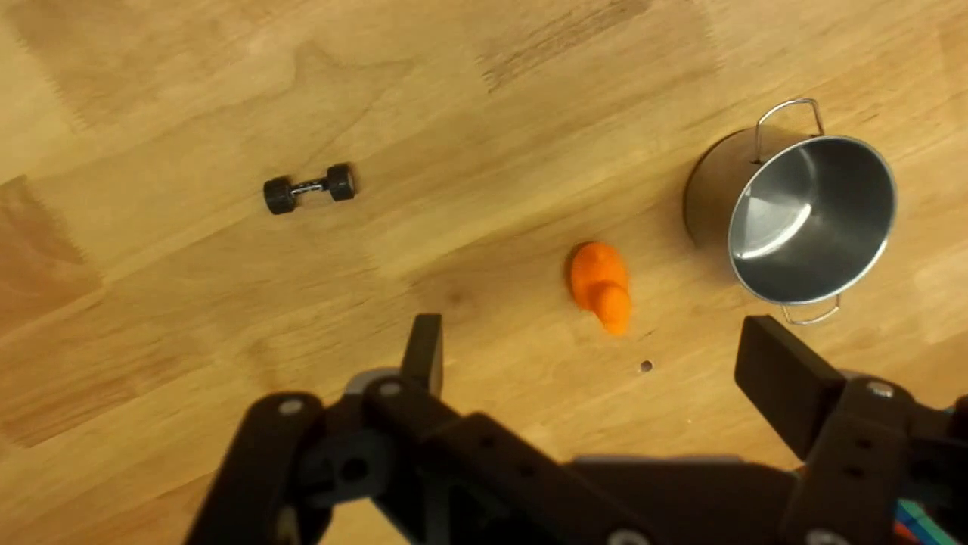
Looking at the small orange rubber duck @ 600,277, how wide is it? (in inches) 1.4 in.
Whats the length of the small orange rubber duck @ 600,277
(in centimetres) 5.4 cm.
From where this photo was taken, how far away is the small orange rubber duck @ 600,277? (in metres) 0.344 m.
